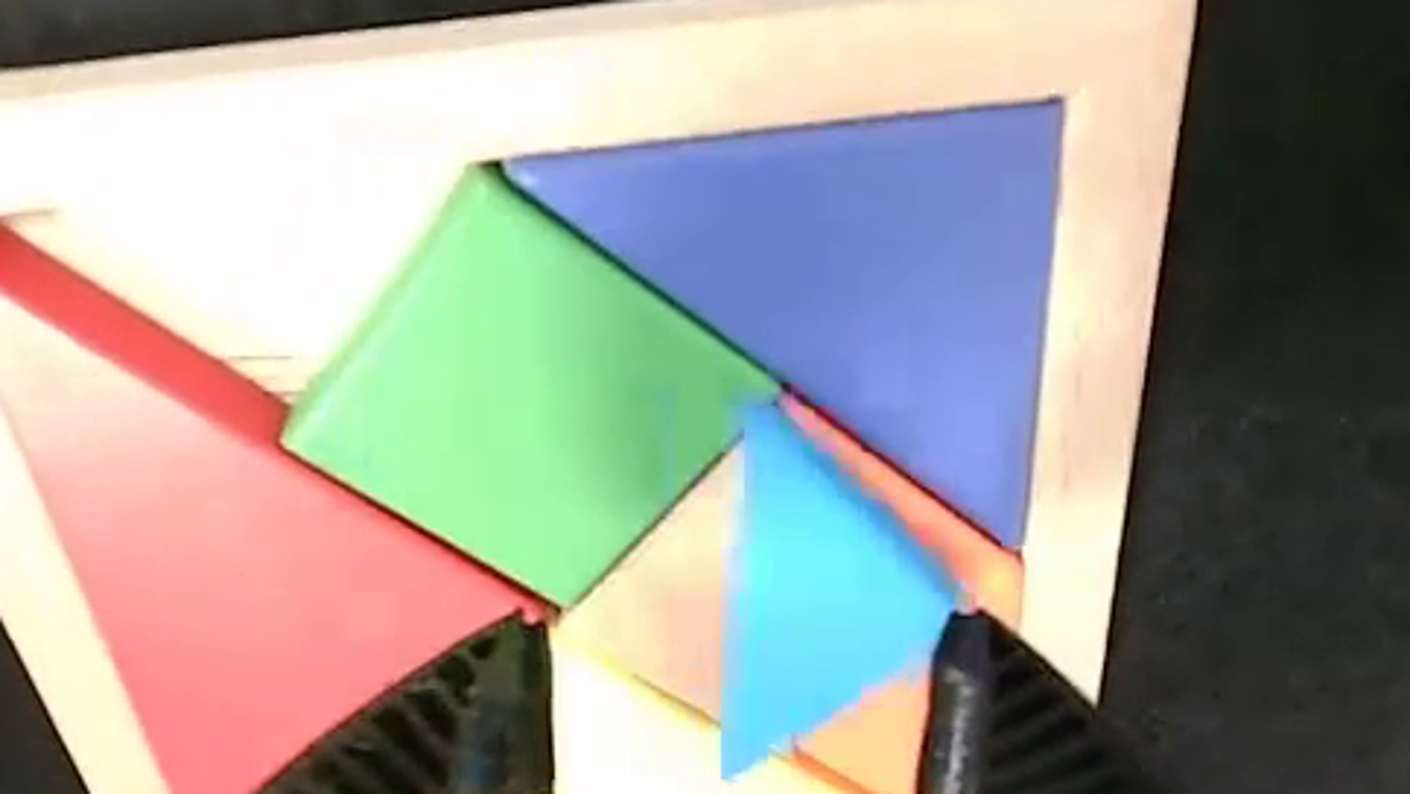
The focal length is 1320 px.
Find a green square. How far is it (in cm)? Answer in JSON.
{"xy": [524, 383], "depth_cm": 13.3}
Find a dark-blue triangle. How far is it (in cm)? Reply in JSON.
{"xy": [865, 270], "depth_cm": 12.8}
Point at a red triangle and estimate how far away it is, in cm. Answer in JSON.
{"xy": [223, 544], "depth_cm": 14.3}
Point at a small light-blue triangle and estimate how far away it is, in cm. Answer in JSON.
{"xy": [818, 582], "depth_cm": 14.0}
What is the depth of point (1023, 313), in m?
0.131
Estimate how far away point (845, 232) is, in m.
0.126
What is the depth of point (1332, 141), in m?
0.127
